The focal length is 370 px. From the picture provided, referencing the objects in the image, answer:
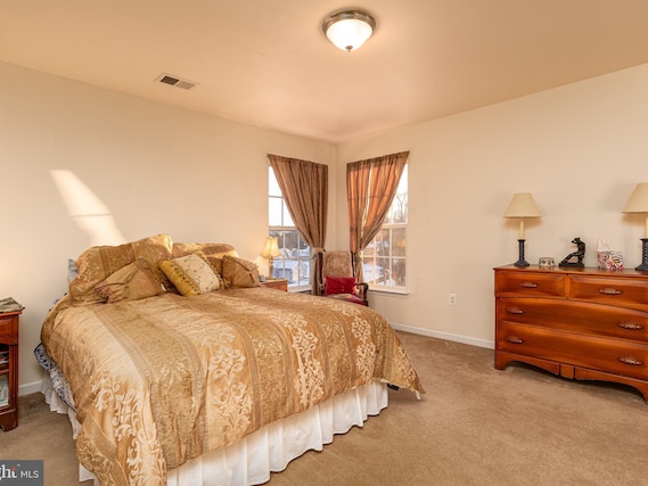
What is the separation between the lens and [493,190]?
3.86 m

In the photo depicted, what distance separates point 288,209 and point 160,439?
11.7 ft

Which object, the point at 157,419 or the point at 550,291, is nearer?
the point at 157,419

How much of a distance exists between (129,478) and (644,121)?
13.8 feet

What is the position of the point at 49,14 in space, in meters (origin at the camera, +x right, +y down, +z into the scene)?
(-1.67, -1.40, 2.26)

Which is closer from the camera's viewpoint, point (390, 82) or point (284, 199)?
point (390, 82)

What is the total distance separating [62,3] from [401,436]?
325 cm

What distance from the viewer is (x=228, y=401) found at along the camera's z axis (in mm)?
1683

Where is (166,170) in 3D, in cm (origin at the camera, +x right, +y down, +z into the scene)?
(-159, -74, 374)

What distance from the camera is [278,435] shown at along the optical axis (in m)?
1.95

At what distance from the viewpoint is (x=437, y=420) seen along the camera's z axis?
2398 mm

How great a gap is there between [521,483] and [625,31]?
2898mm

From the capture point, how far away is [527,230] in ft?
11.9

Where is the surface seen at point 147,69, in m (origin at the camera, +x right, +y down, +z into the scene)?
(-1.43, -1.40, 2.99)

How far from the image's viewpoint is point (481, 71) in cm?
303

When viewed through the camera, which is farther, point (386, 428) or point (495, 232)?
point (495, 232)

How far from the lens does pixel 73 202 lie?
319 centimetres

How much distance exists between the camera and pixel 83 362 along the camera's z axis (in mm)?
1758

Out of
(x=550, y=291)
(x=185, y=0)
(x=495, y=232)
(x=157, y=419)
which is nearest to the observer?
(x=157, y=419)

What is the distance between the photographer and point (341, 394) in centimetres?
227

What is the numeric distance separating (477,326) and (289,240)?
99.4 inches

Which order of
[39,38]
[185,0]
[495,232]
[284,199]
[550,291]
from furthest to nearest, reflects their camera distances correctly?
[284,199] > [495,232] > [550,291] > [39,38] > [185,0]

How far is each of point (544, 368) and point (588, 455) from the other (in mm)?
1097
